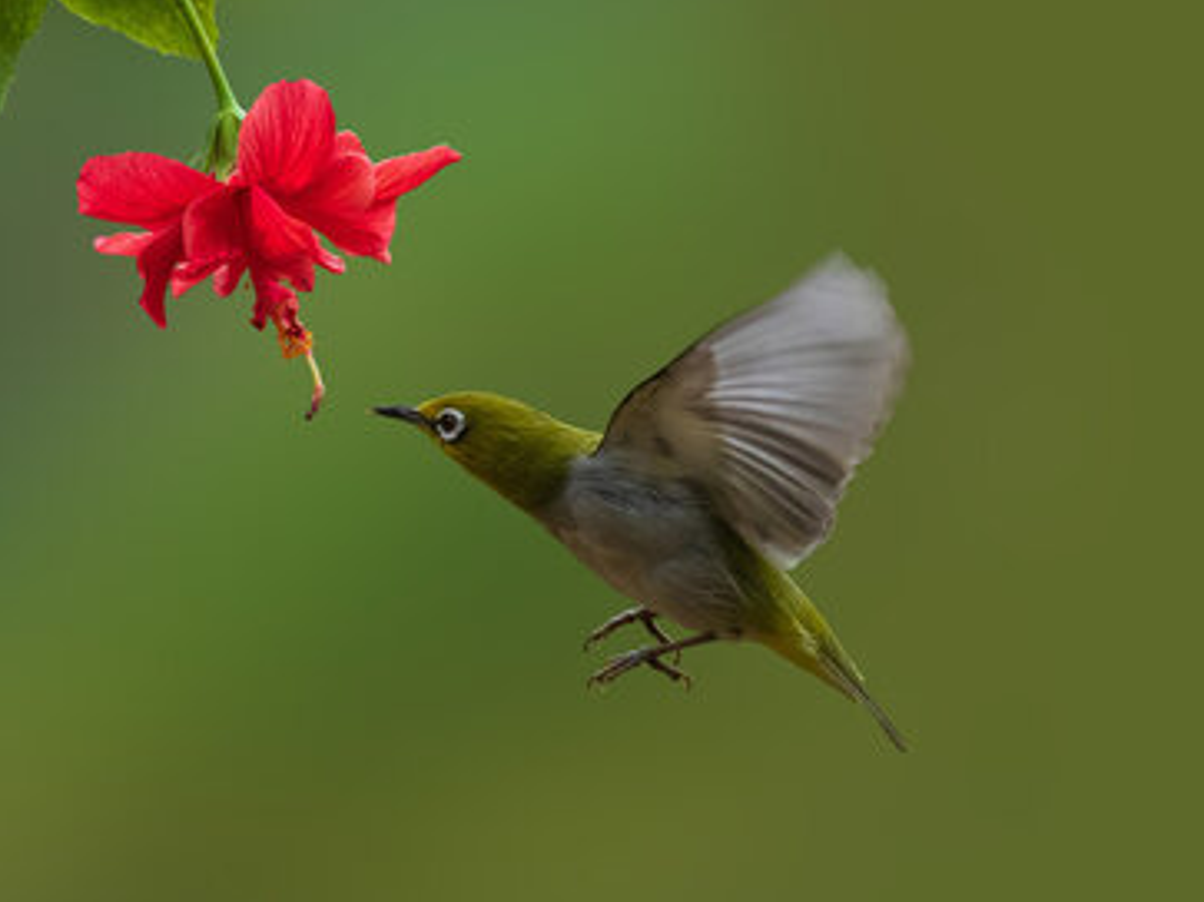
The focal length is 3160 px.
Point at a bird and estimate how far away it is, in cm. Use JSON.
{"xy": [711, 472], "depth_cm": 58.0}
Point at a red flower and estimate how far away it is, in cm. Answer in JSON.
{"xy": [257, 207], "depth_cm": 54.5}
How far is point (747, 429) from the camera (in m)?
0.566
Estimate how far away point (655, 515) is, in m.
0.590
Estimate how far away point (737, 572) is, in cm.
61.6
